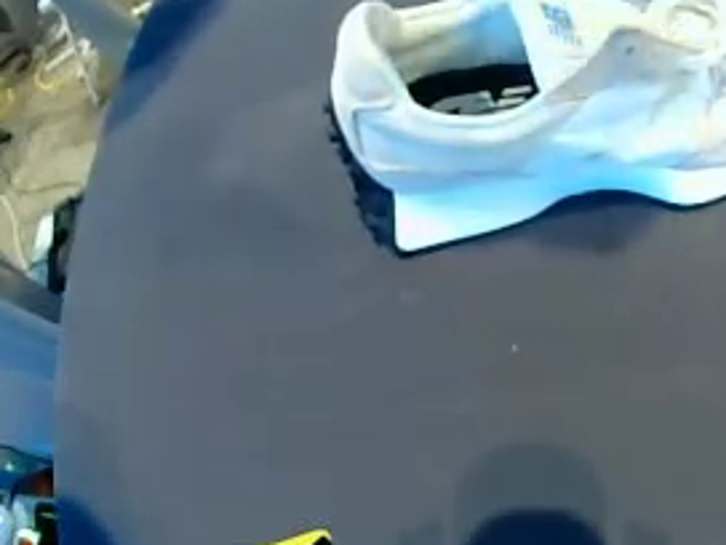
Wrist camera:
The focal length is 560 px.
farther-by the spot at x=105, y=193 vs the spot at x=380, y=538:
149 mm
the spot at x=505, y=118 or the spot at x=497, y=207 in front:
the spot at x=505, y=118
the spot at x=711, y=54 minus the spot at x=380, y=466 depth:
-64 mm
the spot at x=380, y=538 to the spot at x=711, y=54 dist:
271 mm
